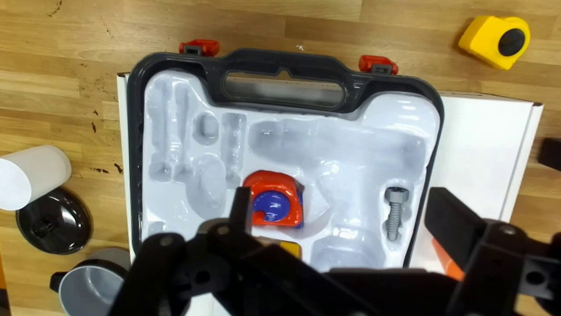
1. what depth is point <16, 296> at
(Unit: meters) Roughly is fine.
0.59 meters.
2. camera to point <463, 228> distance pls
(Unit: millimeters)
128 millimeters.
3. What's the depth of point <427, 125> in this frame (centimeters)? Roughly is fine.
27 centimeters.
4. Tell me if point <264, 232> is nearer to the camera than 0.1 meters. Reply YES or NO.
NO.
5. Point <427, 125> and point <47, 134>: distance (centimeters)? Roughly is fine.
52 centimeters.
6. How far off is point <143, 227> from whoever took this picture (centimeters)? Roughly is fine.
34 centimeters.
